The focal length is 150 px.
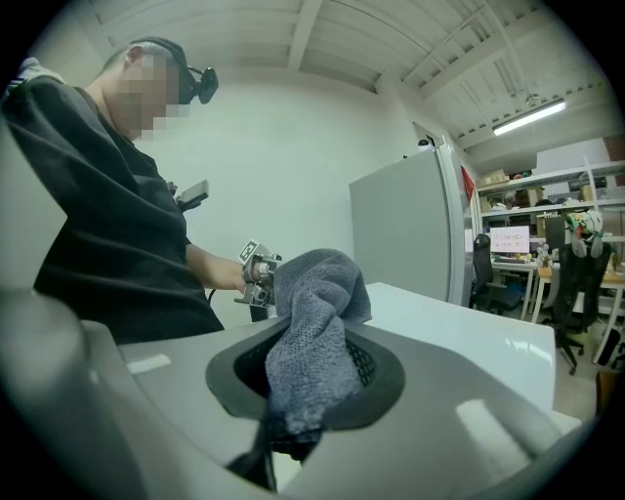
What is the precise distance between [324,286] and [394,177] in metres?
0.681

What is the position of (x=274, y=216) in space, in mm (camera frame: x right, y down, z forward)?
(-218, -171, 823)

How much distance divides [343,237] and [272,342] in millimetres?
900

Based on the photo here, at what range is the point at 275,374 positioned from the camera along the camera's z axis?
2.57 inches

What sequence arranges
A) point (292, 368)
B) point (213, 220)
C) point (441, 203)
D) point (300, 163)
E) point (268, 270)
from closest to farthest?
point (292, 368)
point (268, 270)
point (441, 203)
point (213, 220)
point (300, 163)

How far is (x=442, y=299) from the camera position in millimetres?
432

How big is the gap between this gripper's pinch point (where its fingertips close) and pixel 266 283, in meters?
0.219

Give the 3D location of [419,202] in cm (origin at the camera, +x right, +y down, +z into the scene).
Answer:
(41.9, -17.1, 49.4)

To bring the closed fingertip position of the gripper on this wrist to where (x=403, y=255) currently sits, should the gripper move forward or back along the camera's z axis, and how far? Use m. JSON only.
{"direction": "forward", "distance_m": 0.479}

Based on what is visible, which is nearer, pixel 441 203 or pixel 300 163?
pixel 441 203

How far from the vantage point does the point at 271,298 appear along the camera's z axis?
1.040 feet

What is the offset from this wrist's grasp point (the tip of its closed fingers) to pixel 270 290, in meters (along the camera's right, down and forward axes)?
(-0.088, 0.046, 0.205)

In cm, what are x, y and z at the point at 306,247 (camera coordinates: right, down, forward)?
(-4.0, 0.9, 87.6)

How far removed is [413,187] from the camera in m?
0.505

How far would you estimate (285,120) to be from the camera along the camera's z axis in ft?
2.708

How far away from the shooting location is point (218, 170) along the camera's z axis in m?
0.723

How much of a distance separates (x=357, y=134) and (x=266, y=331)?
1.368 m

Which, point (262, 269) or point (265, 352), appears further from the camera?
point (262, 269)

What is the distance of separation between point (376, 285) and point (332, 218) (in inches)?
22.57

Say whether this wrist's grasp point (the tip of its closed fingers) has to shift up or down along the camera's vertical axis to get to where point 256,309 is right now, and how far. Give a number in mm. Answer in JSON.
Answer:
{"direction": "down", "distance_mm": 272}

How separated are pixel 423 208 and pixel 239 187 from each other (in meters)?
0.913

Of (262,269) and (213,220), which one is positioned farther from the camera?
(213,220)

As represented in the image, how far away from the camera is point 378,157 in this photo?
3.417 feet

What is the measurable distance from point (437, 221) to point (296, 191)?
28.79 inches

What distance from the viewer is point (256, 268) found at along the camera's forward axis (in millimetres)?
308

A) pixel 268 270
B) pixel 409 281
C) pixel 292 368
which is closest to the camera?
pixel 292 368

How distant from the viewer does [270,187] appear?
32.07 inches
